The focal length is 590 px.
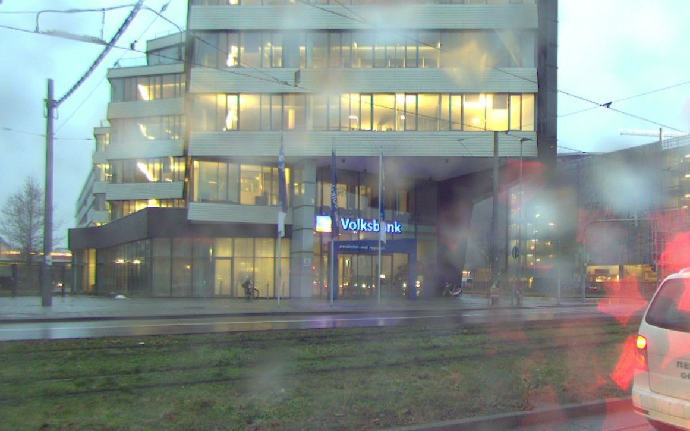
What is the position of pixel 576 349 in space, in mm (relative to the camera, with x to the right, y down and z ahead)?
(4314, 2384, 10366)

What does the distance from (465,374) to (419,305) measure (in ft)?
56.2

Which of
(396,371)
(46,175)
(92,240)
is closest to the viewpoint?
(396,371)

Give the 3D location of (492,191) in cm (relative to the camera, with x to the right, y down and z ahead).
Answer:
(787, -126, 3066)

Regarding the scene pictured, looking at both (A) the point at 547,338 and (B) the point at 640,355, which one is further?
(A) the point at 547,338

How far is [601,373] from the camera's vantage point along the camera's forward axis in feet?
25.3

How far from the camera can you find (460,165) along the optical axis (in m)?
38.6

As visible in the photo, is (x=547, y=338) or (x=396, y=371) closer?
(x=396, y=371)

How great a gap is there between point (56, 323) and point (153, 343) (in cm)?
532

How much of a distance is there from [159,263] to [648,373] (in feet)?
124

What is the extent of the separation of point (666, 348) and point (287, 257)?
113 ft

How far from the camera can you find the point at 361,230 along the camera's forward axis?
4361 cm

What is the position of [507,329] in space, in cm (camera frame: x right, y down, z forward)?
(426, 285, 1487)

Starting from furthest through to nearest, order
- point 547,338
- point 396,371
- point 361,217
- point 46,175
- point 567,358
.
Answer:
point 361,217, point 46,175, point 547,338, point 567,358, point 396,371

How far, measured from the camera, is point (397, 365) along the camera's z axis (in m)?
8.71

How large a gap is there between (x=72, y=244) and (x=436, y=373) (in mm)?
55055

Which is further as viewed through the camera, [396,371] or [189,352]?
[189,352]

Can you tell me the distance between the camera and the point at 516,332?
543 inches

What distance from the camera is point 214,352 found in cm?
1038

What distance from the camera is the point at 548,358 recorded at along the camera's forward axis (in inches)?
355

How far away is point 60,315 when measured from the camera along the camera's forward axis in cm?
1781

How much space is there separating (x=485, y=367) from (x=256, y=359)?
143 inches

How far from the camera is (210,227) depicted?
127ft
